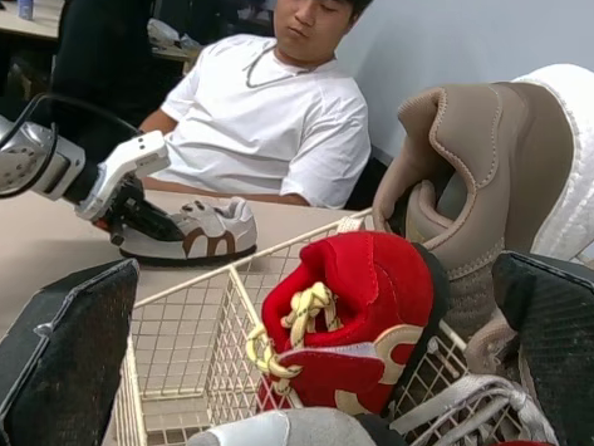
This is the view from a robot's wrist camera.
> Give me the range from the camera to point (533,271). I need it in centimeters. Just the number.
9.2
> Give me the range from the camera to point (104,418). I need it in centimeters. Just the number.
8.1
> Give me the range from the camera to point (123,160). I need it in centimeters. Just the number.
48.5
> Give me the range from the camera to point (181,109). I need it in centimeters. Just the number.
114.7
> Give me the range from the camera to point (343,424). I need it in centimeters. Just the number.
15.8
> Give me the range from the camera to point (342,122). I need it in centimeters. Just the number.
97.3
